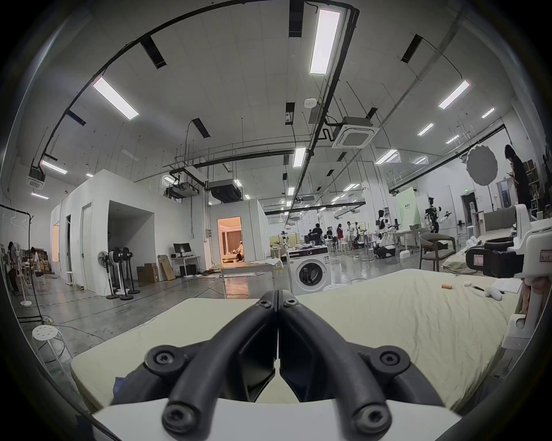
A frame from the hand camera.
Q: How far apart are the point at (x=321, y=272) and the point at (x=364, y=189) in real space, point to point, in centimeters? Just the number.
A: 662
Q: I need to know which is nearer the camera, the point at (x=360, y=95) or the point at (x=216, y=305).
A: point at (x=216, y=305)
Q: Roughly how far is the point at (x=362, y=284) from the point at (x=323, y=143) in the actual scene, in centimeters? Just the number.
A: 741
